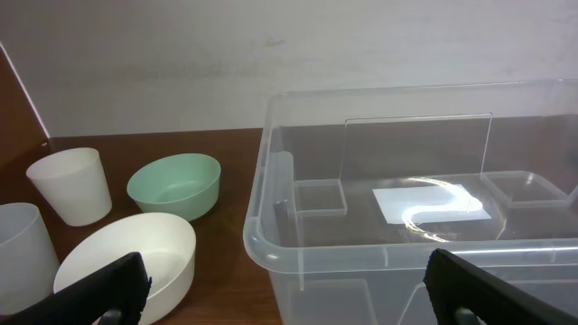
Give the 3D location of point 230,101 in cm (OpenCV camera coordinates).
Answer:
(-12.4, -12.8, 60.8)

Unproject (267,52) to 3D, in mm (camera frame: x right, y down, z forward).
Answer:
(-44, -212, 561)

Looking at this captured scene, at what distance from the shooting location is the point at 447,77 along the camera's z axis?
1.893 ft

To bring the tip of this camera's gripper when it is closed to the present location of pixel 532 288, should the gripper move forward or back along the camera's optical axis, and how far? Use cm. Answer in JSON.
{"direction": "forward", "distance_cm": 7.1}

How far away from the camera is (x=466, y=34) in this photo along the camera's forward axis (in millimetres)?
539

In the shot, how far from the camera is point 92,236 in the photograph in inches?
11.40

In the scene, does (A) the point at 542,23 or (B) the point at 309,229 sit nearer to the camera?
(B) the point at 309,229

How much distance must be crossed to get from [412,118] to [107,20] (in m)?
0.562

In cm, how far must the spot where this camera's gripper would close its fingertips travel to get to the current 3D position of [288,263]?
5.6

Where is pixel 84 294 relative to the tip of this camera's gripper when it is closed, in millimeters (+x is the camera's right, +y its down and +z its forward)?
(-47, -3, -28)

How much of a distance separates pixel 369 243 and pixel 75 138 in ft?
2.154

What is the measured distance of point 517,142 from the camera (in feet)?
1.313

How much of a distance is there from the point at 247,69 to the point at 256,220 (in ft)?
1.542

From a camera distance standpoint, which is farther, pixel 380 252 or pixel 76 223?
pixel 76 223

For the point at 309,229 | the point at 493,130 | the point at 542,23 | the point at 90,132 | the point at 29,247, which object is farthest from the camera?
the point at 90,132

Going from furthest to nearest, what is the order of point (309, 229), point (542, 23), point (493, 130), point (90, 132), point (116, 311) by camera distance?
1. point (90, 132)
2. point (542, 23)
3. point (493, 130)
4. point (309, 229)
5. point (116, 311)

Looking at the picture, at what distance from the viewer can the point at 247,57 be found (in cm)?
56.6

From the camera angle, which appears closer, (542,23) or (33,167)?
(33,167)

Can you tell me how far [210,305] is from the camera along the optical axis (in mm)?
272

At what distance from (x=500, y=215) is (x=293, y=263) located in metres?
0.323

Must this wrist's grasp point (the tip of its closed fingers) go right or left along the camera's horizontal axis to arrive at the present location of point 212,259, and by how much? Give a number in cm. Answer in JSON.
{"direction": "left", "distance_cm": 8.4}

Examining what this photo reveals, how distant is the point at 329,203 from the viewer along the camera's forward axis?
1.278 ft

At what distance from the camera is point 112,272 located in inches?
3.06

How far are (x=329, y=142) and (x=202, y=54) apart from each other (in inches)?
13.23

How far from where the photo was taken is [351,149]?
39.6cm

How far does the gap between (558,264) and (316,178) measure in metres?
0.297

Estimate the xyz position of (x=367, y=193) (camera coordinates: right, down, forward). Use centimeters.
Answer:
(10.6, 4.2, 40.4)
